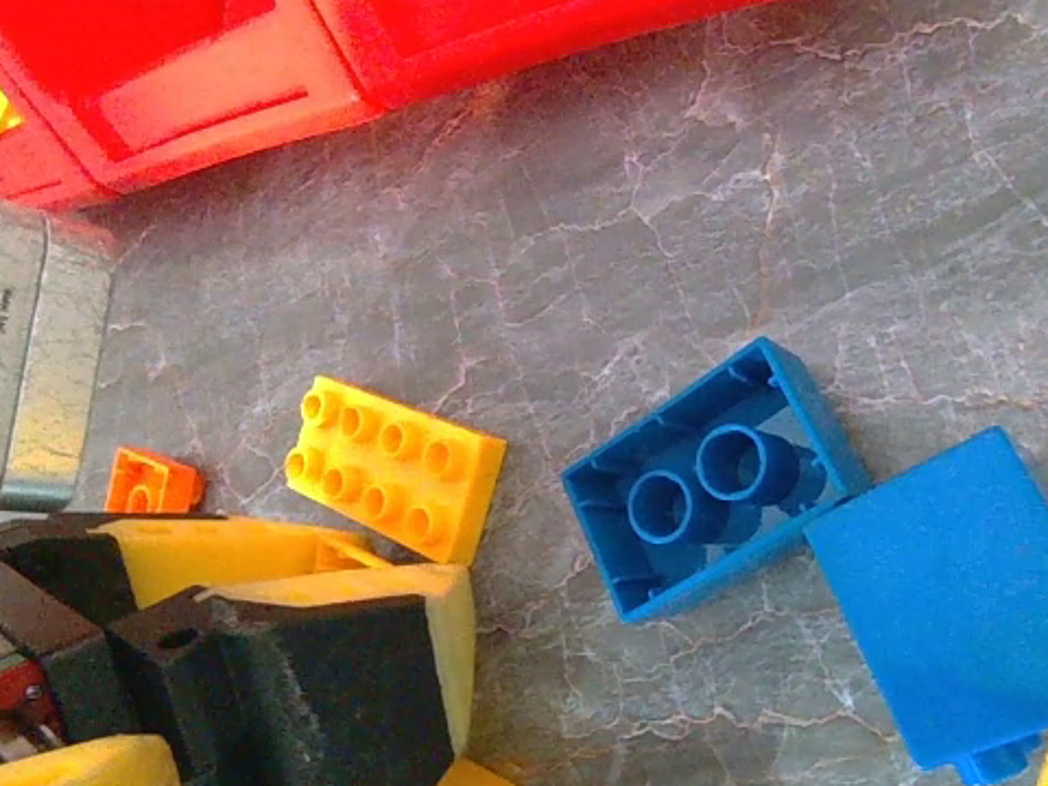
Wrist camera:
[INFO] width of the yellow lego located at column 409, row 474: 3.0 cm
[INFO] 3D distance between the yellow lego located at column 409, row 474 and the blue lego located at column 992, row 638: 13.9 cm
